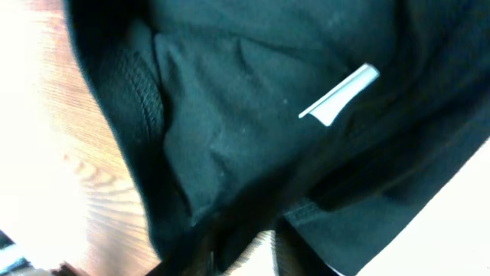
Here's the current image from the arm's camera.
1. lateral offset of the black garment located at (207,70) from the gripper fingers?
0.025 metres left.
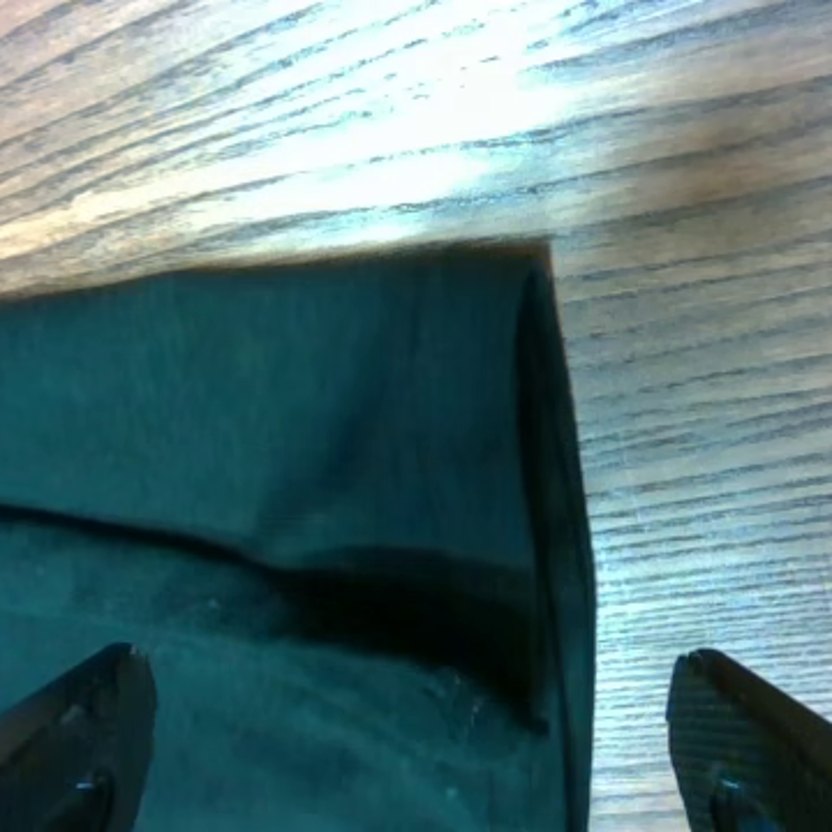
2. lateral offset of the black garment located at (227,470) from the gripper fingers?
0.041 metres left.
